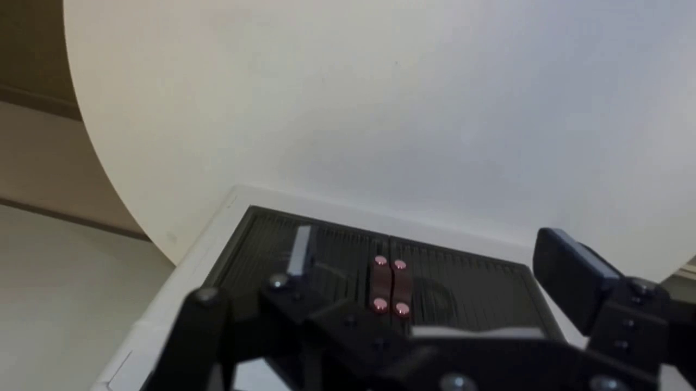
How far back from the lens is the spot at pixel (42, 329)?
[a] 22.1 cm
[b] 37.8 cm
[c] 64.7 cm
[d] 110.7 cm
Answer: c
Using depth, how far is the spot at pixel (340, 205) from the spot at pixel (194, 255)?
[a] 48.5 cm
[b] 21.7 cm
[c] 32.4 cm
[d] 14.5 cm
Answer: b
Can you tell me which is farther away, the spot at pixel (165, 315) or the spot at pixel (384, 234)?
[a] the spot at pixel (384, 234)
[b] the spot at pixel (165, 315)
Answer: a
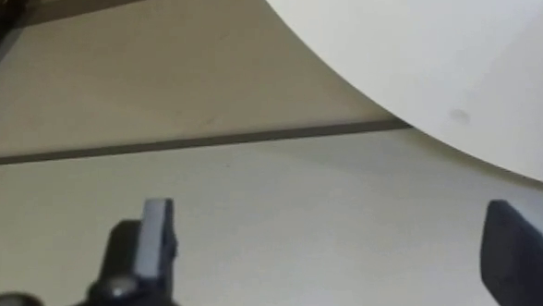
How far back from the lens is the spot at pixel (223, 11)?
[a] 360.2 cm
[b] 71.3 cm
[c] 122.3 cm
[d] 209.9 cm
Answer: c
Using depth, how far is the spot at pixel (62, 126) from the spot at pixel (297, 3)?
[a] 71.7 cm
[b] 122.2 cm
Answer: a
Can you tell me which is farther away, the spot at pixel (433, 23) or the spot at pixel (245, 60)?
[a] the spot at pixel (433, 23)
[b] the spot at pixel (245, 60)
Answer: b
